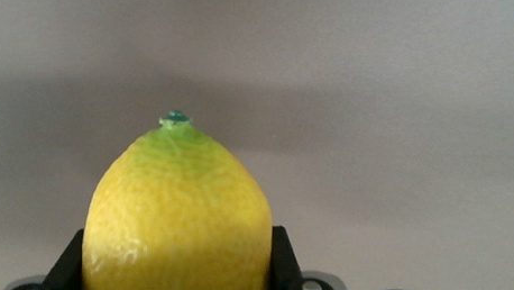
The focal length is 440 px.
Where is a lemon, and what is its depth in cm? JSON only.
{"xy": [179, 223], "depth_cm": 11.1}
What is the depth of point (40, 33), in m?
0.219
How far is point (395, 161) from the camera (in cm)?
21.8
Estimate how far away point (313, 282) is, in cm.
11.4
